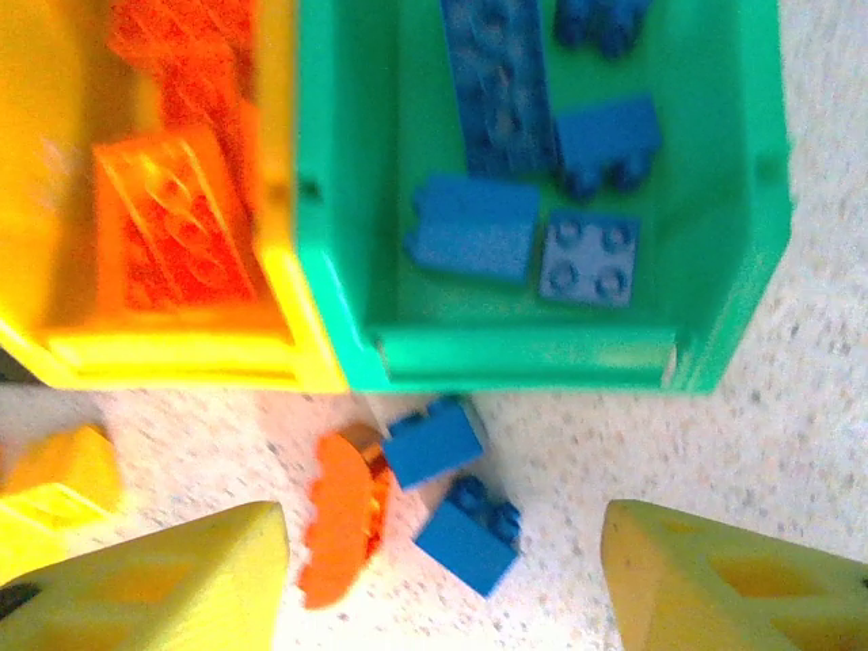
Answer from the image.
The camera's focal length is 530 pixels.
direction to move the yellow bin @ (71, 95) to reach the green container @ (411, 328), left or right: right
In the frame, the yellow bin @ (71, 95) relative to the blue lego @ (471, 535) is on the left.
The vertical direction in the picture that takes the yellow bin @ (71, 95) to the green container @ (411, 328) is down.
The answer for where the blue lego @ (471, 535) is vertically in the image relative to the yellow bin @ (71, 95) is down.
